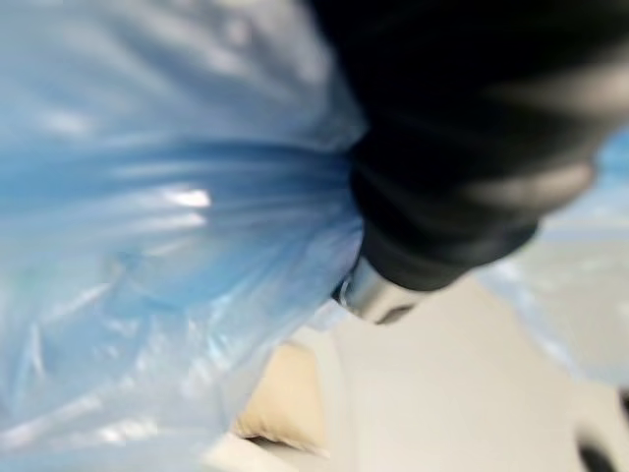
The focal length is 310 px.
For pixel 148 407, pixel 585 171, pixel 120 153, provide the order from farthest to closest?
1. pixel 148 407
2. pixel 120 153
3. pixel 585 171

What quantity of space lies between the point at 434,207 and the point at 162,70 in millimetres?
64

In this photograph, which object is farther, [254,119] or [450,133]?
[254,119]

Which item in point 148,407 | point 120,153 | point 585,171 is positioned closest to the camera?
point 585,171

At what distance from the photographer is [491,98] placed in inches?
1.91

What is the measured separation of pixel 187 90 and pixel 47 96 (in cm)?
2.7

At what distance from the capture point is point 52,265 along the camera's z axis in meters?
0.08

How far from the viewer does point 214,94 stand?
0.07 metres

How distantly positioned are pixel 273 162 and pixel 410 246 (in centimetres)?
4.4

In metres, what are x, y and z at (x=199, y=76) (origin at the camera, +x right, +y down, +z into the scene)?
(-0.027, -0.039, 0.068)

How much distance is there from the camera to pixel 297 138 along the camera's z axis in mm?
83

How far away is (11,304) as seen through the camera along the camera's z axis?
8.2cm

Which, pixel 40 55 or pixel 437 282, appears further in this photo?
pixel 437 282

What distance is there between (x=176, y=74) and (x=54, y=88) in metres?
0.02

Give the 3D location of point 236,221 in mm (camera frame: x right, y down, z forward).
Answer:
(-26, -10, 93)

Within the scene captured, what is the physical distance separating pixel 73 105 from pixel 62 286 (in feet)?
0.17

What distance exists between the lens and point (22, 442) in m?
0.11

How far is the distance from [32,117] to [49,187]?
0.02 meters

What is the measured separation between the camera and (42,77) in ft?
0.20

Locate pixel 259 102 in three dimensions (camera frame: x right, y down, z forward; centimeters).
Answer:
(-1.5, -3.6, 7.4)

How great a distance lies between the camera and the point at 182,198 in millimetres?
86

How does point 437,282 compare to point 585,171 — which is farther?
point 437,282

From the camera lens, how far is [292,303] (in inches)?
4.77
